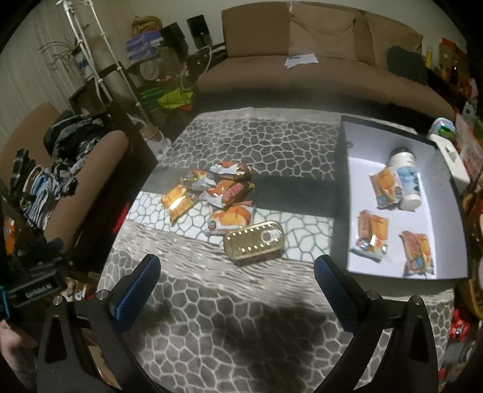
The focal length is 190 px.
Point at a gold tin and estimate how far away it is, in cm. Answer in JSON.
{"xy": [254, 242], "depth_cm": 28.6}
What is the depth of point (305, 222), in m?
0.341
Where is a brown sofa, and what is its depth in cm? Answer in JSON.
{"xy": [317, 69], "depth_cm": 79.3}
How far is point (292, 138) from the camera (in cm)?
48.2
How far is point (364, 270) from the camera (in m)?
0.257
